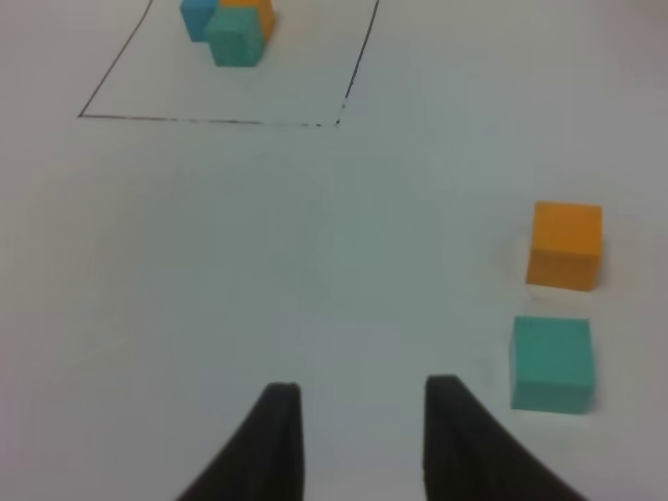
Q1. Compare the depth of the surface at (286, 244) and the orange cube at (566, 243); which is closer to the camera?
A1. I'd say the orange cube at (566, 243).

Q2. camera to the teal-green cube at (552, 363) distance pls
A2. It's 34.5 centimeters away.

Q3. What is the depth value of the template at (341, 97)?
A3. About 55.9 centimeters.

Q4. So how far away from us is the surface at (84, 79) in this picture?
A4. Estimated at 61.8 centimeters.

Q5. Depth reading at the surface at (328, 229)?
A5. I'd estimate 46.5 centimeters.

